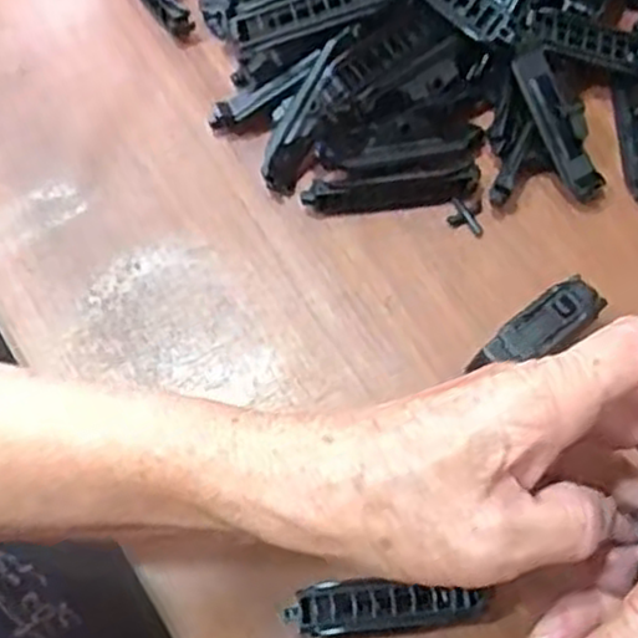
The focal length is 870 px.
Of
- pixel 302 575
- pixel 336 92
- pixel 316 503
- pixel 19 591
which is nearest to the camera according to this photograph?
pixel 316 503

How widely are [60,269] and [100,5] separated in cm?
15.0

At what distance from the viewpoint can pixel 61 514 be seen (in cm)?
27.1

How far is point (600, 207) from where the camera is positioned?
16.56 inches

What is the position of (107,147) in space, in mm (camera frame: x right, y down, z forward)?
(-103, -83, 443)

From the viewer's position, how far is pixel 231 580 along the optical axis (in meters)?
0.357

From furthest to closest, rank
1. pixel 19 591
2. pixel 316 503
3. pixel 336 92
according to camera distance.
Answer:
pixel 19 591 > pixel 336 92 > pixel 316 503

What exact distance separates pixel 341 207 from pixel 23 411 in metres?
0.200

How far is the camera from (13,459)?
0.264m

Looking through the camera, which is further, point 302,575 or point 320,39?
point 320,39

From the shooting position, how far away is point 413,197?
0.420 meters

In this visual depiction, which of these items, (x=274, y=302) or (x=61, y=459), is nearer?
(x=61, y=459)

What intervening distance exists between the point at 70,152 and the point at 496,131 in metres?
0.207

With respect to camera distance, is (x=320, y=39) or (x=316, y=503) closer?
(x=316, y=503)

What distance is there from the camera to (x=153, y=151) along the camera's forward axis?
441 millimetres

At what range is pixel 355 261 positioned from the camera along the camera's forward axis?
1.365 feet

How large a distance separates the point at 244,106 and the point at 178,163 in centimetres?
4.2

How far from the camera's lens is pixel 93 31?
467mm

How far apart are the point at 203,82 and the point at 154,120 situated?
3.1 cm

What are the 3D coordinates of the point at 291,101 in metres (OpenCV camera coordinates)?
(-0.013, -0.103, 0.430)

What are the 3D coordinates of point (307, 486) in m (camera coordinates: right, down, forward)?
(-0.003, 0.047, 0.243)

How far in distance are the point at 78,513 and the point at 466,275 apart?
0.216 meters

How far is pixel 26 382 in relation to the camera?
0.917ft
